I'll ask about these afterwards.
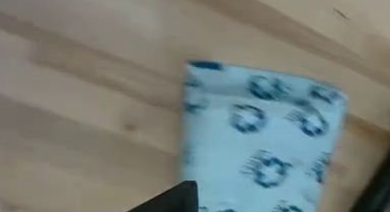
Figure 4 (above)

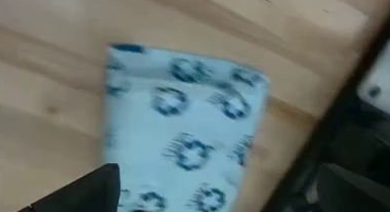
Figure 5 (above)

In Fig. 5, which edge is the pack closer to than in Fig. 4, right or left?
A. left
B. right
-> A
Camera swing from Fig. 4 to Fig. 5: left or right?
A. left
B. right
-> B
